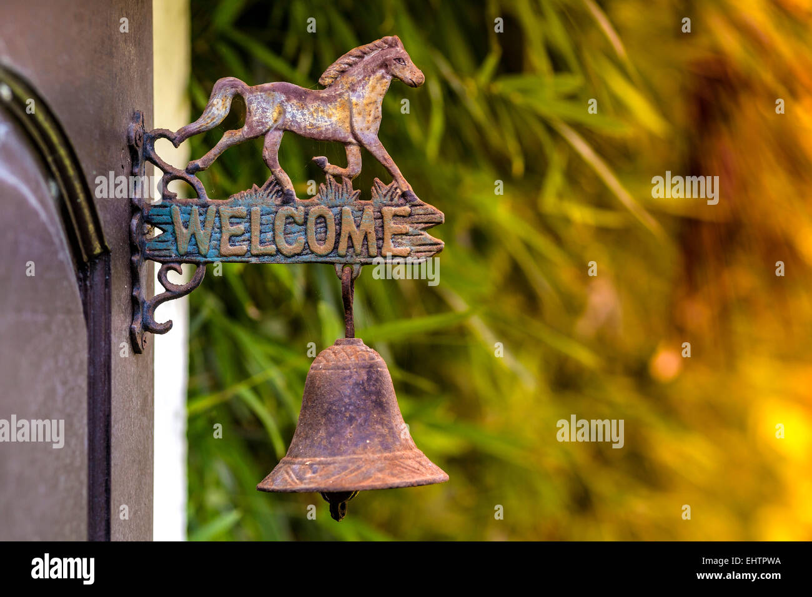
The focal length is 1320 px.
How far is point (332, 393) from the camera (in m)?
0.844
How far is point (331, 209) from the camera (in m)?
0.815
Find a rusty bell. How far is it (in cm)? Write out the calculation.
Pixel: (349, 432)
Edge pixels: (341, 518), (356, 338)
Span in the image = sqrt((356 - 341)**2 + (518 - 338)**2) = 181 px
Real span ~ 11.5 cm
Distance from the camera = focal length * real span / span in the image = 1320 * 11.5 / 181 = 83.9 cm
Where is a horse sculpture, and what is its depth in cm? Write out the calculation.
Pixel: (315, 111)
Edge pixels: (173, 143), (422, 82)
Span in the image = sqrt((422 - 173)**2 + (143 - 82)**2) = 256 px
Real span ~ 16.2 cm
Distance from the camera = focal length * real span / span in the image = 1320 * 16.2 / 256 = 83.5 cm
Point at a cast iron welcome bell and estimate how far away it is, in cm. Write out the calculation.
Pixel: (301, 231)
Edge pixels: (262, 85), (343, 514)
Span in the image = sqrt((343 - 262)**2 + (514 - 85)**2) = 437 px
Real span ~ 27.2 cm
Distance from the camera = focal length * real span / span in the image = 1320 * 27.2 / 437 = 82.2 cm
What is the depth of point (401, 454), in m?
0.830
